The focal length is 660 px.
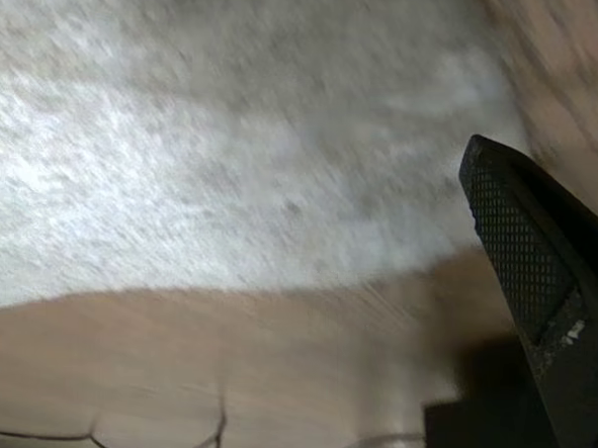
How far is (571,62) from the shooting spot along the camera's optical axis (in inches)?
9.31

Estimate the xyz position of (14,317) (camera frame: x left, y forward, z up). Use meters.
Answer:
(0.212, 0.469, -0.071)

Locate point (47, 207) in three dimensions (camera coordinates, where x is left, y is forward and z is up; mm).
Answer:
(119, 298, 7)

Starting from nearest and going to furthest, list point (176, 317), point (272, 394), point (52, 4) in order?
point (52, 4) < point (176, 317) < point (272, 394)

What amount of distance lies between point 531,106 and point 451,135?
29 mm

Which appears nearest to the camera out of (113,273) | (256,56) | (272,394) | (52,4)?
(52,4)

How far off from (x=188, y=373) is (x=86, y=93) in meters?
0.44

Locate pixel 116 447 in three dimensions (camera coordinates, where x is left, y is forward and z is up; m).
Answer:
(0.286, 1.014, -0.351)

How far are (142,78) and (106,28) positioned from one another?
0.03m

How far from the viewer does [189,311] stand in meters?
0.45

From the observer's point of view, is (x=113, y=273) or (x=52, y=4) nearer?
(x=52, y=4)

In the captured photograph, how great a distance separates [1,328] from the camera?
49.1 cm

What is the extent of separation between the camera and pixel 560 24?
0.716 ft

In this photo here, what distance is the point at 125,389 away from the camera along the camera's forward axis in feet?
2.24

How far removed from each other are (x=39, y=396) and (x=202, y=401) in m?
0.19

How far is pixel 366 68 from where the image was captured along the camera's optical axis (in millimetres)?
229

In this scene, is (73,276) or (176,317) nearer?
(73,276)

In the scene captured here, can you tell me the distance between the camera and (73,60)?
0.20 metres

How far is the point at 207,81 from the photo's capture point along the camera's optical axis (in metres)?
0.22

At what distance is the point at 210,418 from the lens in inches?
31.53

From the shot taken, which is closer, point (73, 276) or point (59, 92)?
point (59, 92)

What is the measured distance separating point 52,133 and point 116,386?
478 mm

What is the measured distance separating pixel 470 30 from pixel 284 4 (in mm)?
60
